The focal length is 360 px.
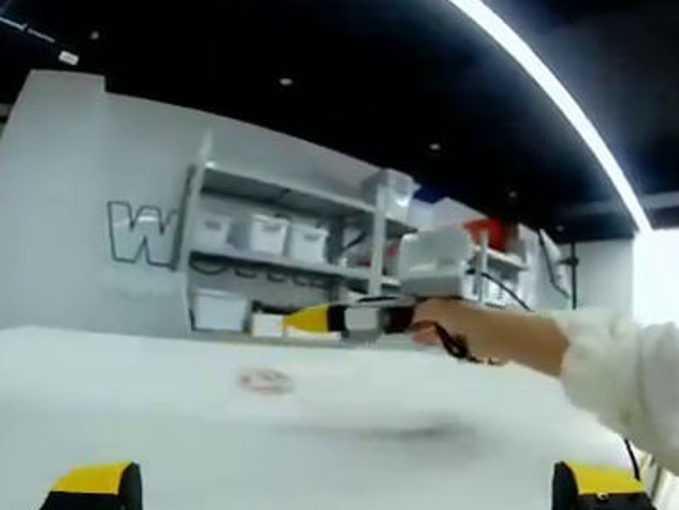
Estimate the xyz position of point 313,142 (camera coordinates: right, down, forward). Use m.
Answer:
(-0.268, -1.148, 3.558)

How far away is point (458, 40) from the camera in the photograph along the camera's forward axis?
2.258 meters

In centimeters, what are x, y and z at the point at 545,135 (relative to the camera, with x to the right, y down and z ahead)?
(207.3, -131.1, 317.0)

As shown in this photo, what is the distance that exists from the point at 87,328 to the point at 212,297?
3.257 ft

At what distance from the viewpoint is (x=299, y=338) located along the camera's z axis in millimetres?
2674

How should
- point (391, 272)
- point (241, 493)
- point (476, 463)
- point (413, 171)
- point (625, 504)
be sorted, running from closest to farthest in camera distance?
1. point (625, 504)
2. point (241, 493)
3. point (476, 463)
4. point (391, 272)
5. point (413, 171)

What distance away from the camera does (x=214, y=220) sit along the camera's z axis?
2.430 meters

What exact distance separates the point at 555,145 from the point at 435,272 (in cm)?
386.6

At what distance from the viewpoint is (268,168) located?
3.225m

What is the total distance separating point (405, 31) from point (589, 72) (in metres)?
1.548

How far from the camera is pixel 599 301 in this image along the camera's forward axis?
4.539 metres

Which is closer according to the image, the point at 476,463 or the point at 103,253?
the point at 476,463

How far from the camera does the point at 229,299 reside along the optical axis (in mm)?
2514

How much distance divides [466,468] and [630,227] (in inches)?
227.96

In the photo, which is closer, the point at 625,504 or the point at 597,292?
the point at 625,504

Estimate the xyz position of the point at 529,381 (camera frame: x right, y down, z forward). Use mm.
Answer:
(441, 277, 716)

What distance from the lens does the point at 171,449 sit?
206mm

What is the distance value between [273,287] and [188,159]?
4.383ft

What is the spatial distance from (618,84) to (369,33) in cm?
214.2

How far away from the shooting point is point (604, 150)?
111.47 inches

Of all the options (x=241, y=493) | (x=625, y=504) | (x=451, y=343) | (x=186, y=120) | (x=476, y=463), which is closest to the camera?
(x=625, y=504)

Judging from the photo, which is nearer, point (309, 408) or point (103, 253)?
point (309, 408)

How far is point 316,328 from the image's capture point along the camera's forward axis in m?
0.360
